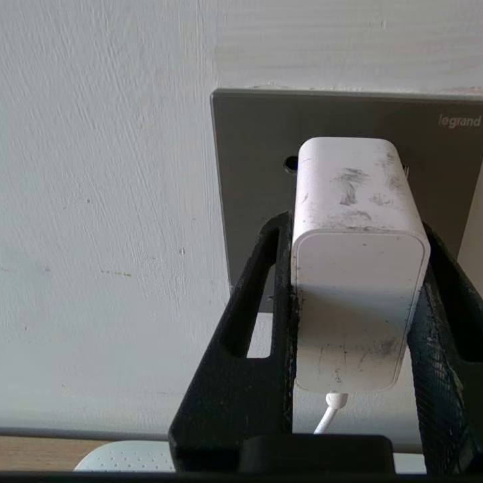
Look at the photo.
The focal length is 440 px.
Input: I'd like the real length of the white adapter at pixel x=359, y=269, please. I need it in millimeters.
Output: 72 millimeters
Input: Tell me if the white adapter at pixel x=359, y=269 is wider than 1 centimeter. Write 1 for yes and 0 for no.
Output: 1
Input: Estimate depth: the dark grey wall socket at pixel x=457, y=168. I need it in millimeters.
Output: 150 millimeters
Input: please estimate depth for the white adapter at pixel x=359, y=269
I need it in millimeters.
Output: 99 millimeters
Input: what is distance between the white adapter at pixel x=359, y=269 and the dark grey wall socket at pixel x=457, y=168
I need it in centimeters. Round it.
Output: 7 centimeters
